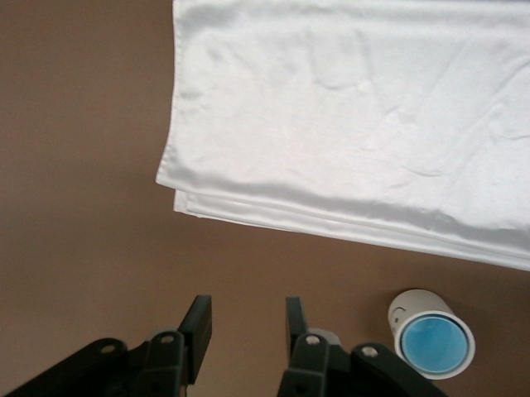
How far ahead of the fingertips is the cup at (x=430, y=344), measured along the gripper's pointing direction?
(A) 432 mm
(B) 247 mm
(B)
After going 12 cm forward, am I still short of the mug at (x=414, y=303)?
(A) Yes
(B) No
(A)
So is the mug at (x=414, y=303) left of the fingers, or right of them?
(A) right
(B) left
(A)
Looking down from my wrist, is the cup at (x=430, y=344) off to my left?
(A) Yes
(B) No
(B)
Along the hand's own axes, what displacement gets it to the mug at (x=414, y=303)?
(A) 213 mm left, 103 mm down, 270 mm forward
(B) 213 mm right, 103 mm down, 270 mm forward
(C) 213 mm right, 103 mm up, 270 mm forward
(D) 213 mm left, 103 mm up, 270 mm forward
(B)
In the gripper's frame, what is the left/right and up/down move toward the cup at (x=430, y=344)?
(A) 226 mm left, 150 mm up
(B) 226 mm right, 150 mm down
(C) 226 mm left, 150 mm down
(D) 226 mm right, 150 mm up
(B)
